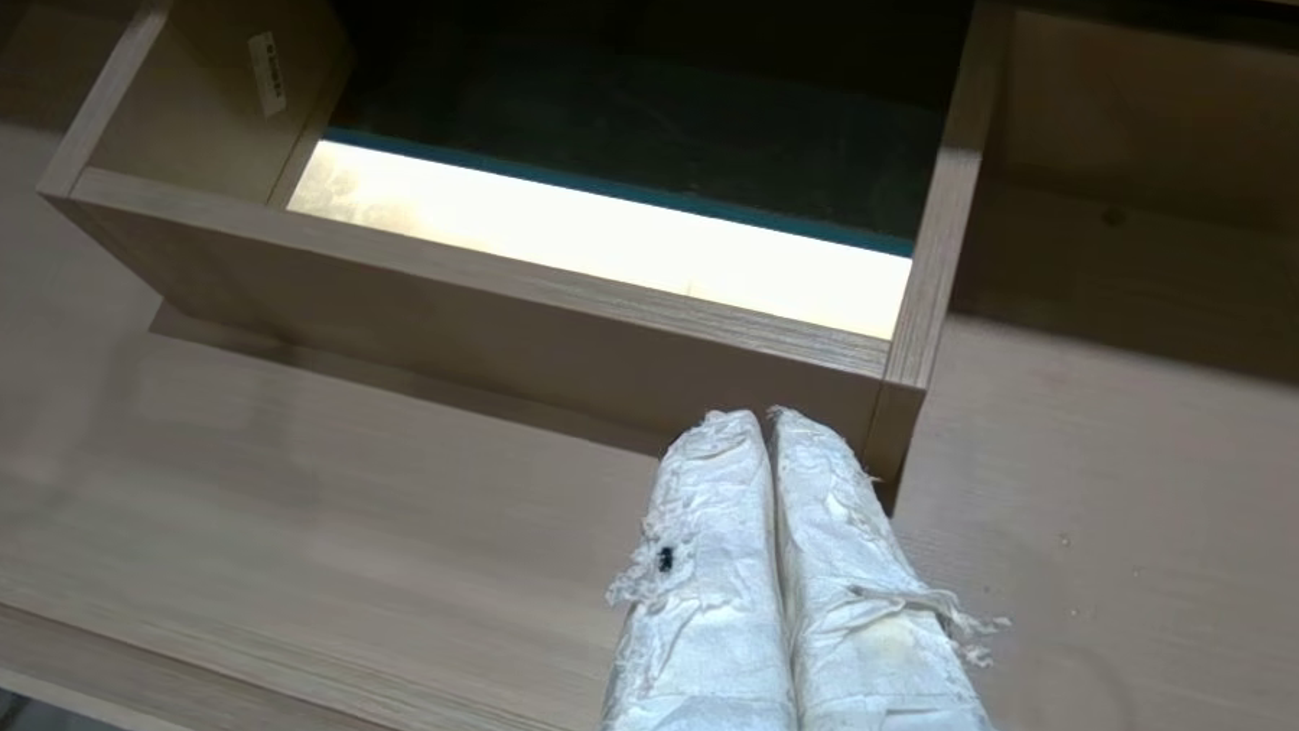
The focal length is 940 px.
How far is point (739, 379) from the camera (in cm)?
40.2
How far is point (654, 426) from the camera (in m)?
0.48
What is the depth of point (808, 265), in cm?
55.3
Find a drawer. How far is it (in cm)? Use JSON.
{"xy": [800, 295], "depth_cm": 54.5}
